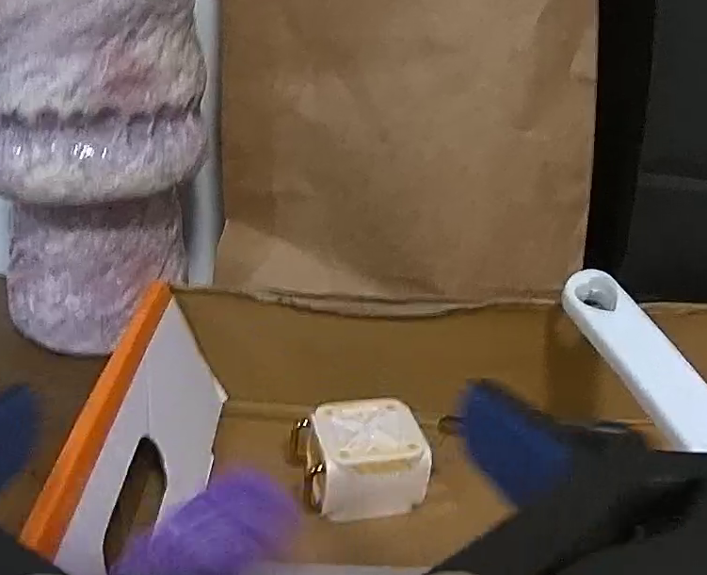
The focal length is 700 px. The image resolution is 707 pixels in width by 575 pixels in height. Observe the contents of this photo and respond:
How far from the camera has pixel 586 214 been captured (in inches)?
14.37

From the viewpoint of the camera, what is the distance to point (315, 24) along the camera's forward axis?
35.2 cm

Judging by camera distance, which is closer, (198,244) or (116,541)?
(116,541)

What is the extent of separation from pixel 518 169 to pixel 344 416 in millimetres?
159

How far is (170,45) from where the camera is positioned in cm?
32.1

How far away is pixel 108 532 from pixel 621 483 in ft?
0.536

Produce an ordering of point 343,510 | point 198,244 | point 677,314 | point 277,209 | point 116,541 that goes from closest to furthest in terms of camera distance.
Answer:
point 116,541 < point 343,510 < point 677,314 < point 277,209 < point 198,244

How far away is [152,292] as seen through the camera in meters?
0.289

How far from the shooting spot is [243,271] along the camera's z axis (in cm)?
39.9

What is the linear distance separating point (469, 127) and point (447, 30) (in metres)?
0.051

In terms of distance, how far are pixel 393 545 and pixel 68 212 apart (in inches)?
8.84

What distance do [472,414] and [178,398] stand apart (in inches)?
6.77

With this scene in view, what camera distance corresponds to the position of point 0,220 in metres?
0.460

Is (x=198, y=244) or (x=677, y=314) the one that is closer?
(x=677, y=314)

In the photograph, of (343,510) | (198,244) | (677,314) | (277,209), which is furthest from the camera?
(198,244)

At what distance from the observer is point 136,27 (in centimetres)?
29.9

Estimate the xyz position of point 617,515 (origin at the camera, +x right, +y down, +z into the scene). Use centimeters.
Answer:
(3.4, 2.9, 8.2)

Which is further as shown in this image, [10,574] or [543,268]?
[543,268]

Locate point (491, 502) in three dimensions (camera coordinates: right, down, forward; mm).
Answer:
(62, 95, 296)

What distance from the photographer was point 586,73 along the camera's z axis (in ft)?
1.134

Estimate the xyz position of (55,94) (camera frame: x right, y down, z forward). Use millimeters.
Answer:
(-135, -87, 291)

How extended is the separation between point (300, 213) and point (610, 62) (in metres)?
0.190

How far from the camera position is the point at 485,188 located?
0.360 meters
